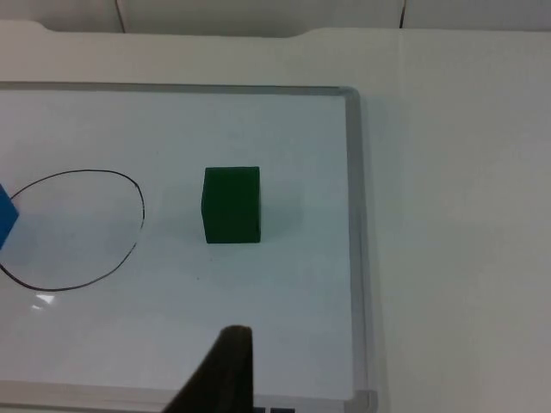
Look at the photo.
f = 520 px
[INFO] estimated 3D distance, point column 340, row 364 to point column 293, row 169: 0.21 m
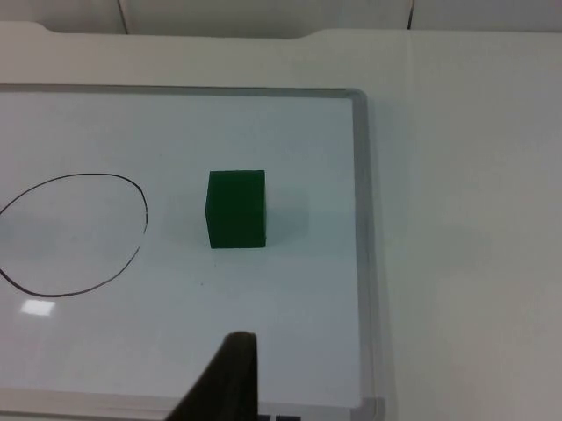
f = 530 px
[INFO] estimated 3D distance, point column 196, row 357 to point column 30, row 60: 0.50 m
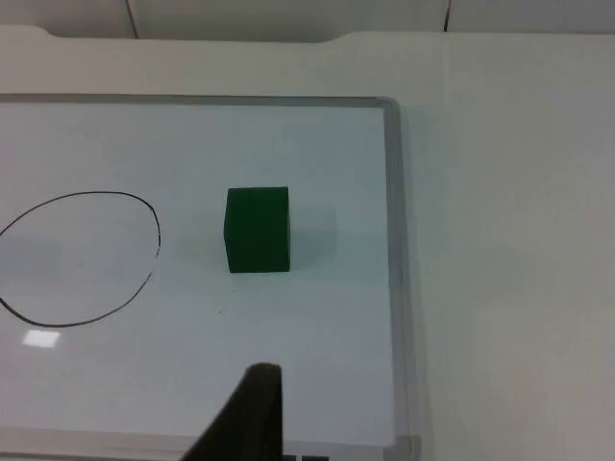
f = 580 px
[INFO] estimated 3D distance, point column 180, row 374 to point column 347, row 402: 0.12 m
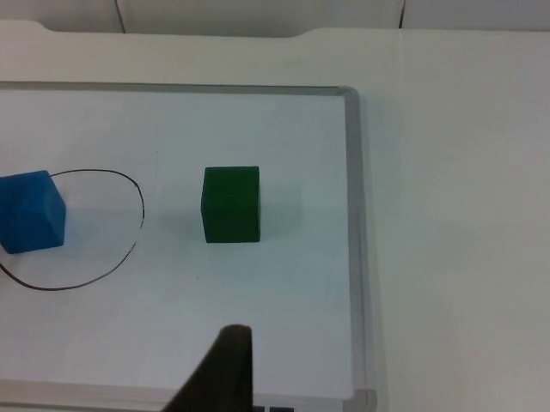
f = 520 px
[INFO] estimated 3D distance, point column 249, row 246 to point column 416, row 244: 0.15 m
